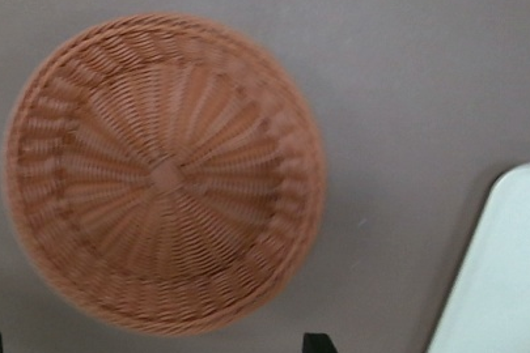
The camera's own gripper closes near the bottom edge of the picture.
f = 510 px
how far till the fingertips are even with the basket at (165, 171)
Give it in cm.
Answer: Approx. 33.5 centimeters
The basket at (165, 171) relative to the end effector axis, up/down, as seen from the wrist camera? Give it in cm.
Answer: 0.3 centimeters up
